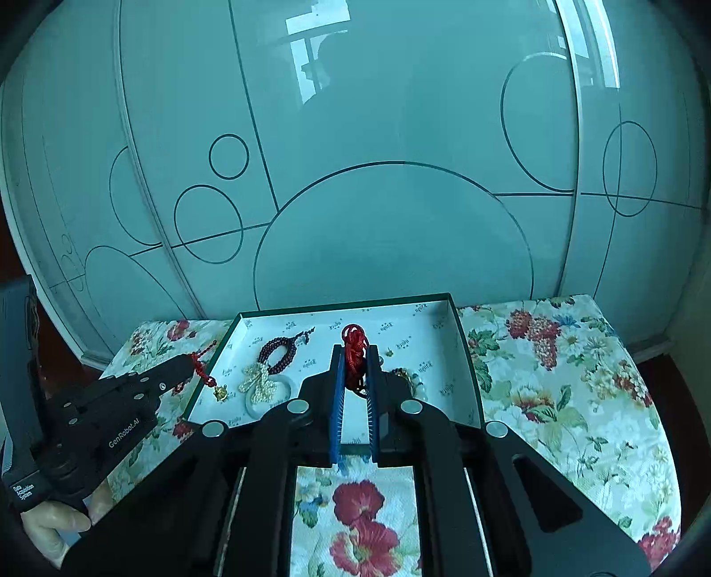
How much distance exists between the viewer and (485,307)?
0.382 metres

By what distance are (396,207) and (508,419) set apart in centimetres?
30.3

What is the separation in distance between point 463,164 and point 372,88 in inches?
6.11

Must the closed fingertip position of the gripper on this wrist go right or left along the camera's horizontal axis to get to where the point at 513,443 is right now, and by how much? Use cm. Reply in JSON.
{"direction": "right", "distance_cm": 4.3}

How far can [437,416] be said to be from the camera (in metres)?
0.072

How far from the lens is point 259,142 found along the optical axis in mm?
329

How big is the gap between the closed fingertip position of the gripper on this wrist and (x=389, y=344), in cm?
23.6

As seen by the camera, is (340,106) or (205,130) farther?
(205,130)

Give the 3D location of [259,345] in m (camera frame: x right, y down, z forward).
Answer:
(-0.149, 0.091, 0.399)

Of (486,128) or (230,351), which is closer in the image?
(486,128)

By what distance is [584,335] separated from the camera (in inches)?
11.17

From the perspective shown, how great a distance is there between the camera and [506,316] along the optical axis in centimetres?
35.6

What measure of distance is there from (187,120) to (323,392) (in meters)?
0.444

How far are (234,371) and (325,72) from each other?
1.411ft

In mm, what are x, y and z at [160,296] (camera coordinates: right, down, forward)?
(-463, 25, 528)

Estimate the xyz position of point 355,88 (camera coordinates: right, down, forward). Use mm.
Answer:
(0, -249, 278)

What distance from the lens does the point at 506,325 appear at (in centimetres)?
34.3

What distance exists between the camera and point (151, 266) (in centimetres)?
48.1

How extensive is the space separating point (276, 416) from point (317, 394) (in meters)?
0.019

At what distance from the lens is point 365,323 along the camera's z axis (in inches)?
15.65

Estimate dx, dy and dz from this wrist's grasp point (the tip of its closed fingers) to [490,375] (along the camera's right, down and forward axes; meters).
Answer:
(0.158, 0.069, 0.155)

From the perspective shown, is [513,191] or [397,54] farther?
[513,191]

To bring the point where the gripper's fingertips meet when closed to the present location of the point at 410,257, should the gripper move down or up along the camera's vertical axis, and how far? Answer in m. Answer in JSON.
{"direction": "up", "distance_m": 0.080}

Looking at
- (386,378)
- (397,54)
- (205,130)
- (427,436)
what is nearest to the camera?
(427,436)

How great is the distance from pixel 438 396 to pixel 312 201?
30.4cm

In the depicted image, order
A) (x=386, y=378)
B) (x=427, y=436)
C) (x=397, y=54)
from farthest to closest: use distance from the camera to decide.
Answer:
(x=397, y=54)
(x=386, y=378)
(x=427, y=436)

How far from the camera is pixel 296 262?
0.434m
